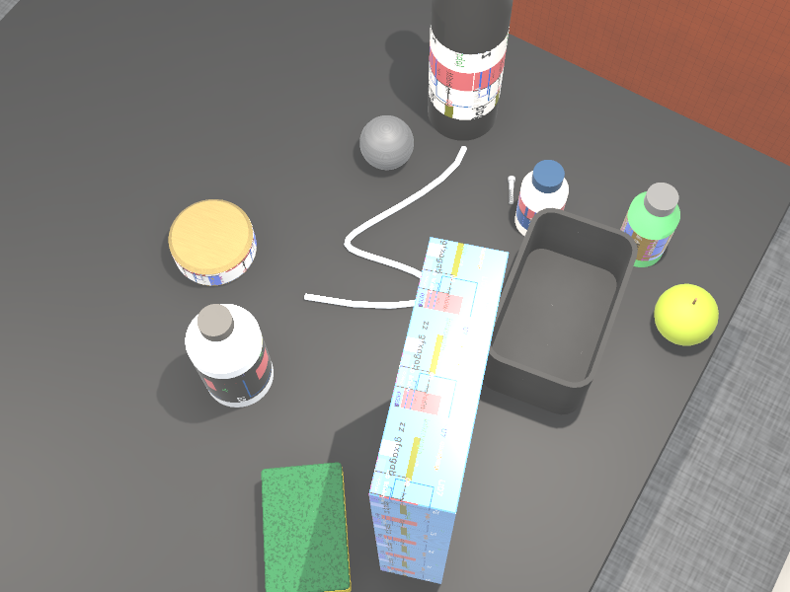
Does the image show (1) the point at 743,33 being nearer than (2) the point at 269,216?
No

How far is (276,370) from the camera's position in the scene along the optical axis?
993 mm

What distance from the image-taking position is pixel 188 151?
43.14 inches

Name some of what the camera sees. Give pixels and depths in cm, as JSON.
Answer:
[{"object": "box", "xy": [434, 407], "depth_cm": 65.8}]

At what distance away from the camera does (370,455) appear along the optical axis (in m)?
0.958

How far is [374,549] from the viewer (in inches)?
36.31

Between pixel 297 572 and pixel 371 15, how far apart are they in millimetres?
634

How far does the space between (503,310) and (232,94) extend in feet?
1.326

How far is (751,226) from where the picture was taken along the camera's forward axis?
1.051 meters

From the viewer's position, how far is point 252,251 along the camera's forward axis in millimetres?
1024

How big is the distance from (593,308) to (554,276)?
0.167 ft

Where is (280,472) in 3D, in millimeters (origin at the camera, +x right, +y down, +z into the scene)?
(-104, 160, 923)

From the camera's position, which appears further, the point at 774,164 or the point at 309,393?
the point at 774,164

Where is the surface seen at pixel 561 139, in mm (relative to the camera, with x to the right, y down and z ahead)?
(180, -169, 1096)

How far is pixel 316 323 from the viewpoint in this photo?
3.323 feet

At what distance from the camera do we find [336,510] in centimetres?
90.8

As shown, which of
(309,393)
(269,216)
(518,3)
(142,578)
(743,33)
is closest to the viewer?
(142,578)

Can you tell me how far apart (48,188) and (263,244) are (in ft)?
0.792
